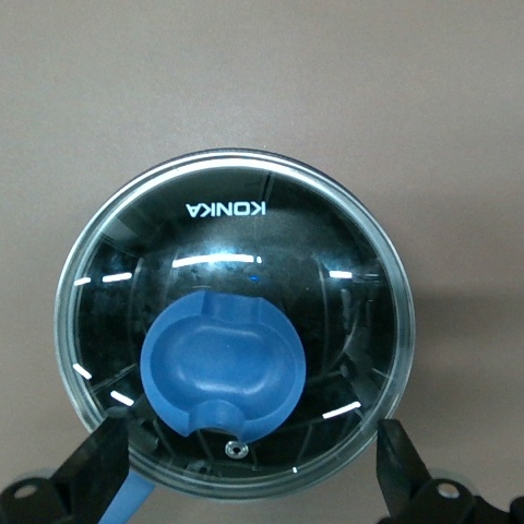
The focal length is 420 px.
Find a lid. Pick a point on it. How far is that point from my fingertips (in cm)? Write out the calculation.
Where the fingertips would meet: at (254, 426), depth ~ 16.4 cm
Lid: at (235, 308), depth ~ 16.2 cm
Forward = object depth - fingertip depth = 16.2 - 16.4 = -0.2 cm
Right of the fingertips ~ -0.7 cm
Down from the fingertips ~ -4.6 cm
Straight-line distance = sqrt(forward**2 + right**2 + down**2) = sqrt((-0.2)**2 + (-0.7)**2 + (-4.6)**2) = 4.7 cm
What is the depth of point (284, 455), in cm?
20.4
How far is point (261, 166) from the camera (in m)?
0.187
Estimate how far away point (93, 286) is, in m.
0.201
